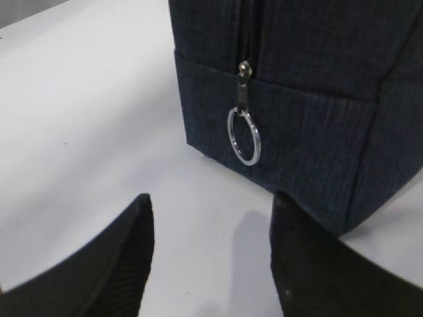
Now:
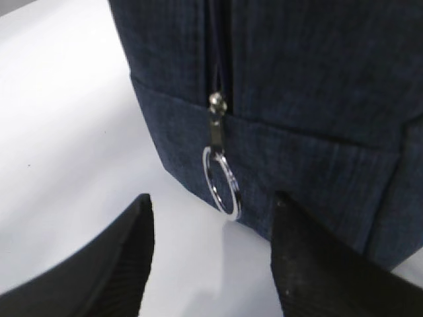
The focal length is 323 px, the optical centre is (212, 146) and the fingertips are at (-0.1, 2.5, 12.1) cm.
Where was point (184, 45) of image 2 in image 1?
[222, 24]
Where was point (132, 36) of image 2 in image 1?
[183, 18]
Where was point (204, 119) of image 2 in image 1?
[233, 84]
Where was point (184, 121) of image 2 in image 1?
[216, 88]
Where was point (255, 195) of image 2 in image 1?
[267, 151]
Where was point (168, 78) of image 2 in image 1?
[206, 52]
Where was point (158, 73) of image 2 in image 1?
[199, 48]
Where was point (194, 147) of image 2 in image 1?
[221, 112]
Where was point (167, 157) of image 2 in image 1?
[195, 125]
